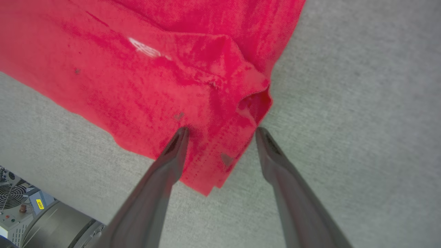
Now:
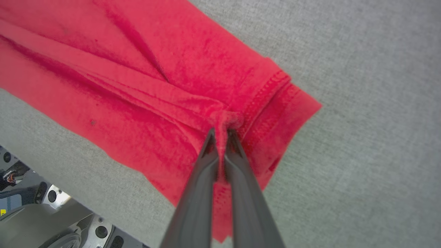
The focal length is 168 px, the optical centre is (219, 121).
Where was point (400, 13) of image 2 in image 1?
[406, 73]
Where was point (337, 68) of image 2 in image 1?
[321, 140]
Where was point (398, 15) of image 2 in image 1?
[403, 76]
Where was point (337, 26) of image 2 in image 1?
[327, 95]
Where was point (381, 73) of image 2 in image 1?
[369, 143]
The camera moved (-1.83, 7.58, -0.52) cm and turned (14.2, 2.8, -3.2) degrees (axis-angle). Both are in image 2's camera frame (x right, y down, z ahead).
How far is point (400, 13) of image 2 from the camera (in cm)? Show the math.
Same point in image 1: (406, 73)
Lens distortion: too large to triangulate
Estimated depth ≈ 10.5 cm
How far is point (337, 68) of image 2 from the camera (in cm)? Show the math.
Same point in image 1: (321, 140)
Lens distortion: small
Corrected for the turn = (321, 140) rotated by (-14.2, -2.8, 3.2) degrees = (314, 189)
Shift in y = 189 − 68 = 121 px
Pixels from centre = 189 − 121 = 68 px
Depth = (focal length × move down − pixels from centre × move ahead) / shift = (168 × 7.58 − 68 × (-0.52)) / 121 = (1273.44 − (-35.36)) / 121 = 1308.8 / 121 = 10.8 cm
